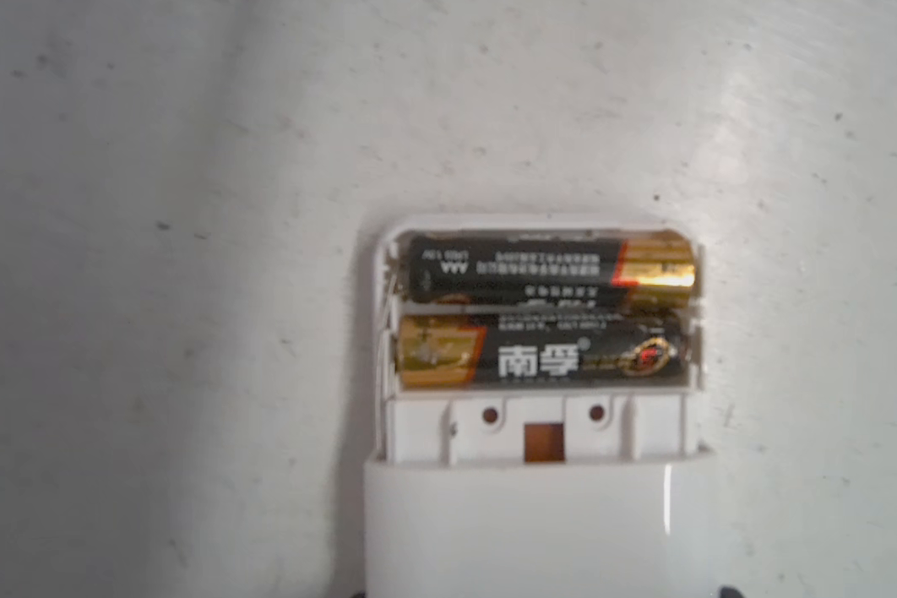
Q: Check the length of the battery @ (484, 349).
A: 4.3 cm
